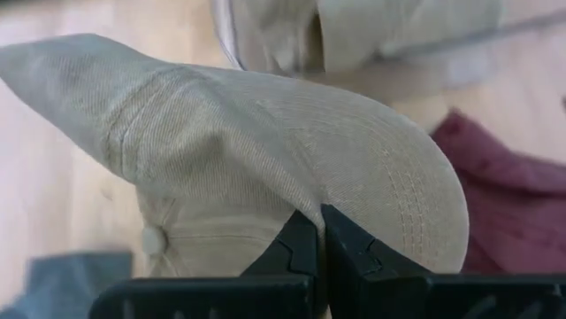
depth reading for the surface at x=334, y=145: 11.0 centimetres
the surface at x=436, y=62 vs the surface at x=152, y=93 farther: The surface at x=436, y=62
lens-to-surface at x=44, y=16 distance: 36.5 centimetres
